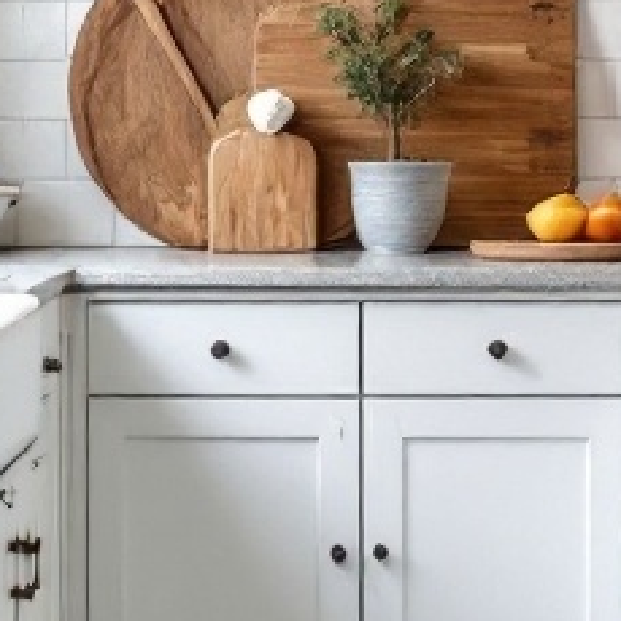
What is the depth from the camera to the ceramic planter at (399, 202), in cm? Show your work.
Edges: (350, 205), (448, 205)
Real span across the line of sight ~ 17.4 cm
Apparent span = 448 - 350 = 98 px
Focal length ~ 2580 px
Depth = focal length * real span / apparent span = 2580 * 17.4 / 98 = 458.1 cm
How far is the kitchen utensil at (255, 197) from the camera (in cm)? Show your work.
Edges: (244, 123), (244, 255)
Real span across the line of sight ~ 23.9 cm
Apparent span = 255 - 123 = 132 px
Depth = focal length * real span / apparent span = 2580 * 23.9 / 132 = 467.1 cm
